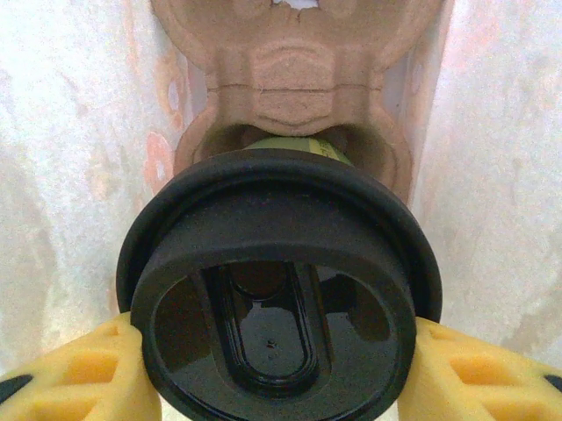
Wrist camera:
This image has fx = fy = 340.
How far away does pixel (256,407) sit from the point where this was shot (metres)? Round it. I'd say 0.08 m.
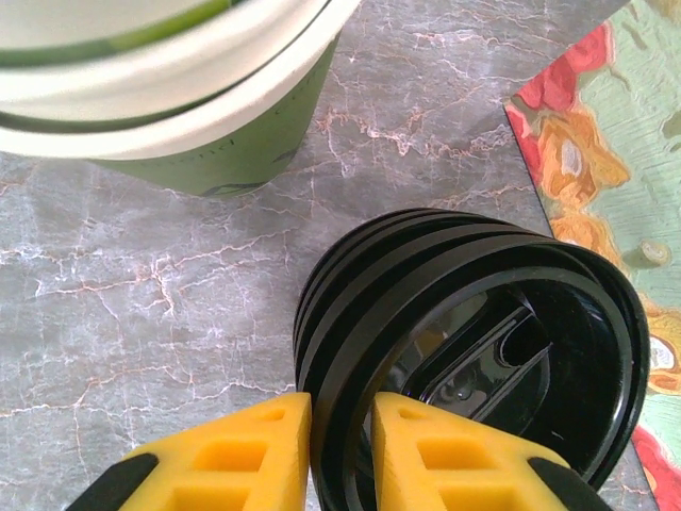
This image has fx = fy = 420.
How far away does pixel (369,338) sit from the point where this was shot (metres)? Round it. I'd say 0.08 m.
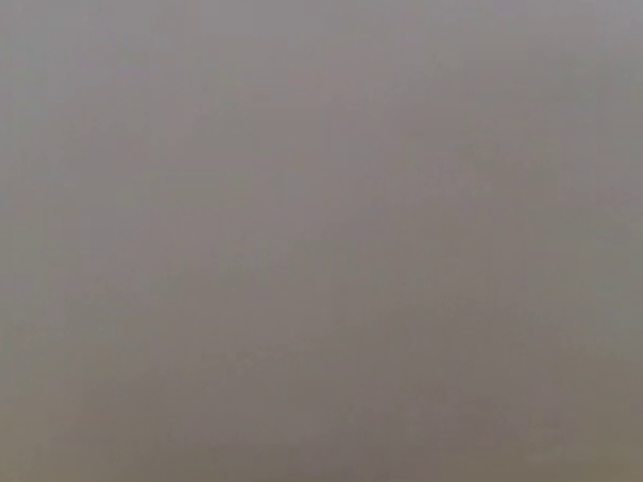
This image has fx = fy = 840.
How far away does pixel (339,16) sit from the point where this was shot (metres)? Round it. I'd say 0.08 m.
